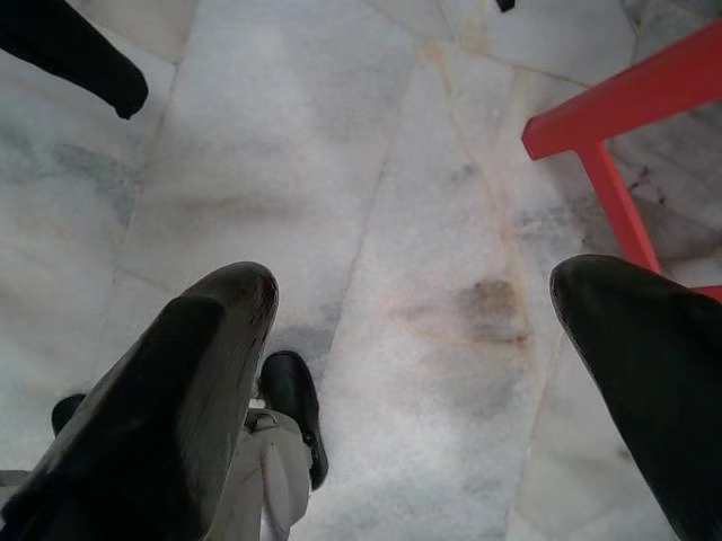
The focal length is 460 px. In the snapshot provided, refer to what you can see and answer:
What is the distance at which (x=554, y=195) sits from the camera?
0.674 metres

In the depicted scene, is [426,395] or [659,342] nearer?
[659,342]

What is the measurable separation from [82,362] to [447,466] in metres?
0.539

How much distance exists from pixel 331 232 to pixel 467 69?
1.029ft

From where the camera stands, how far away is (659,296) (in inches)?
2.89

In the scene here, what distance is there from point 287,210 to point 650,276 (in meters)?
0.599

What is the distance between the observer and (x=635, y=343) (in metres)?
0.074

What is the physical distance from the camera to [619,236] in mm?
564

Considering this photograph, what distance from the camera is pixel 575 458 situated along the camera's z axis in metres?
0.673

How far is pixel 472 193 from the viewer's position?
0.668 m

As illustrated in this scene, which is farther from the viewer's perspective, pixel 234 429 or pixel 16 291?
pixel 16 291

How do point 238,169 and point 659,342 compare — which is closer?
point 659,342

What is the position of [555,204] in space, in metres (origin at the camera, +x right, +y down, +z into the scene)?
(0.287, -0.088, 0.674)

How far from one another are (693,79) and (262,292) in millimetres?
470

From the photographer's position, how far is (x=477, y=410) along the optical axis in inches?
26.20

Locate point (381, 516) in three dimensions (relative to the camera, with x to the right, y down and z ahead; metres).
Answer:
(0.029, 0.367, 0.657)

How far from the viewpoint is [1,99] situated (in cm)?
63.5

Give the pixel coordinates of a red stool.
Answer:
[621,106]
